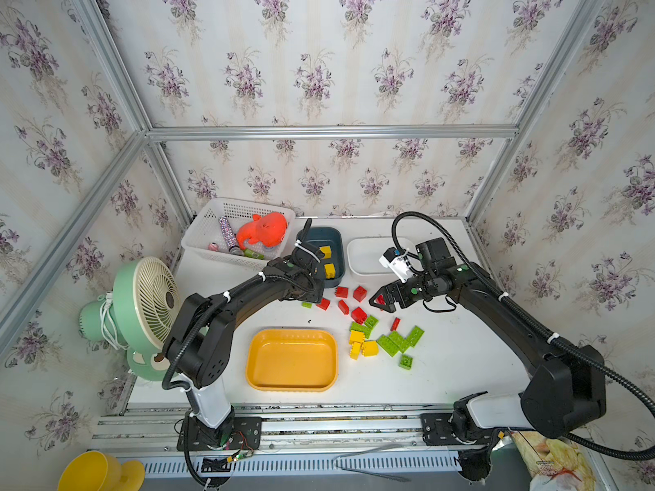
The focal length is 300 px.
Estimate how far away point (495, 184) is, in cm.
113.1
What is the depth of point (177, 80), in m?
0.910
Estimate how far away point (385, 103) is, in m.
0.966
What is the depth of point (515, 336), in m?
0.483
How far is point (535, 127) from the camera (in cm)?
94.7
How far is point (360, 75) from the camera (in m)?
0.907
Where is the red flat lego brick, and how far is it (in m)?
(342, 305), 0.958 m
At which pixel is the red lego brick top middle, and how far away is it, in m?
(360, 293), 0.976 m
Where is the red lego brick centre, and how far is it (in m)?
(358, 315), 0.937 m
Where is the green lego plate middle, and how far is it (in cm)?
(396, 338), 89.4 cm
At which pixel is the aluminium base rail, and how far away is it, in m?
(301, 440), 0.733 m
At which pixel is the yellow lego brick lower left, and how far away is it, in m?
(355, 343), 0.855 m
